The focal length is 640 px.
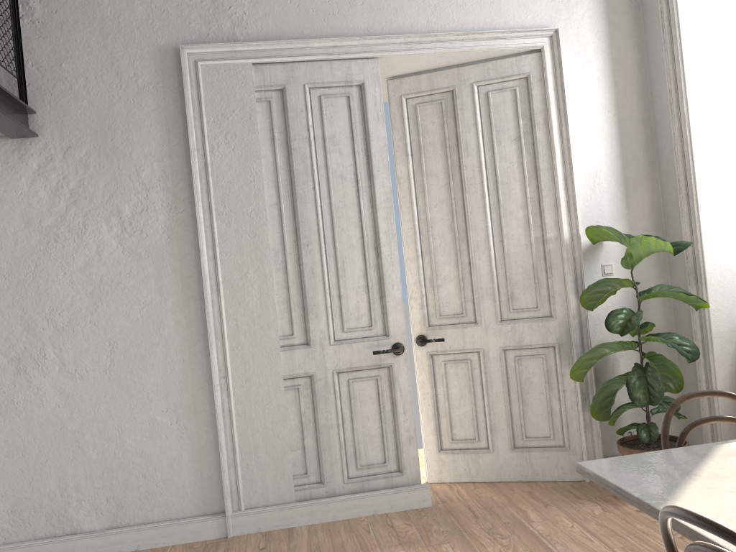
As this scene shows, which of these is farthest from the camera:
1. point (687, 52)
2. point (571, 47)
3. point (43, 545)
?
point (571, 47)

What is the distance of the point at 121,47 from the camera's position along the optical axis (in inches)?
149

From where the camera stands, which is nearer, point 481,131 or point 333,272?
point 333,272

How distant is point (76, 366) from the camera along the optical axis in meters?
3.71

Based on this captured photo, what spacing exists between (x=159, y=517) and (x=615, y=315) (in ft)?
9.52

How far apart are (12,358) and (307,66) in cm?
245

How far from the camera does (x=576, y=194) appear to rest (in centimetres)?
414

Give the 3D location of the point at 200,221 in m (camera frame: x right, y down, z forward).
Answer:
(-0.99, -0.36, 3.79)

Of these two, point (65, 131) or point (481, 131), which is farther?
point (481, 131)

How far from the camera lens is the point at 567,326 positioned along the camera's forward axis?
413cm

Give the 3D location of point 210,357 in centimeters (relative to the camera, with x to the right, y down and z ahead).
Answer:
(-93, 45, 376)

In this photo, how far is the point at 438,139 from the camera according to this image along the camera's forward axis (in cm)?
435

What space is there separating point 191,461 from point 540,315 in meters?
2.37

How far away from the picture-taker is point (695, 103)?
3.87m

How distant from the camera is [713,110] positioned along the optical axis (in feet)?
12.7

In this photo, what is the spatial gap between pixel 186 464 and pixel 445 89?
292 centimetres

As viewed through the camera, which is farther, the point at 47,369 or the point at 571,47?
the point at 571,47

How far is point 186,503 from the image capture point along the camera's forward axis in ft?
12.4

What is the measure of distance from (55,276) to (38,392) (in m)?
0.67

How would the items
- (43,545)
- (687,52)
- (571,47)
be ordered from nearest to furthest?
(43,545) < (687,52) < (571,47)

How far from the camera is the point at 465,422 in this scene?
14.2 feet

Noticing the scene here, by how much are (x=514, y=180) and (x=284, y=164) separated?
1510 mm

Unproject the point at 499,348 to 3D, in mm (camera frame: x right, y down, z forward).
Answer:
(878, 449, 4242)
